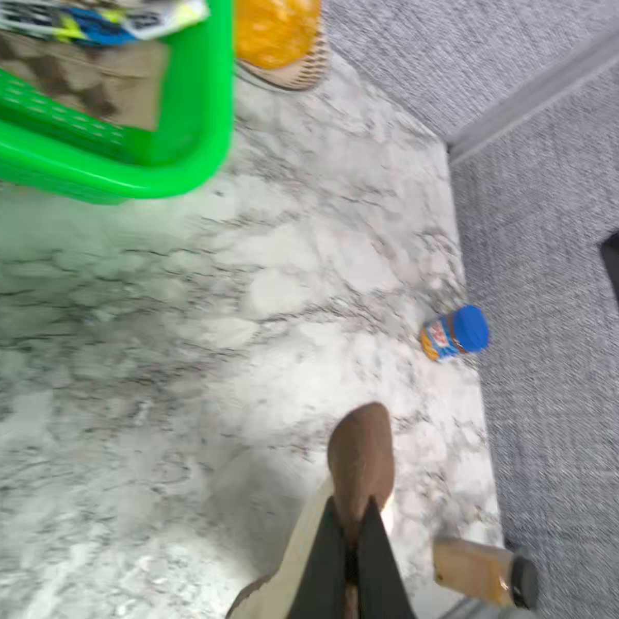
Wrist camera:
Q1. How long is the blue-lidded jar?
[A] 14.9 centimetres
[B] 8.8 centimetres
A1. [B] 8.8 centimetres

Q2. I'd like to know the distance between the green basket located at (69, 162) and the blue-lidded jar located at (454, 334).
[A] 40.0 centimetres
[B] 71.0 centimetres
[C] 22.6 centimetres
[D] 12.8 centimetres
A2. [A] 40.0 centimetres

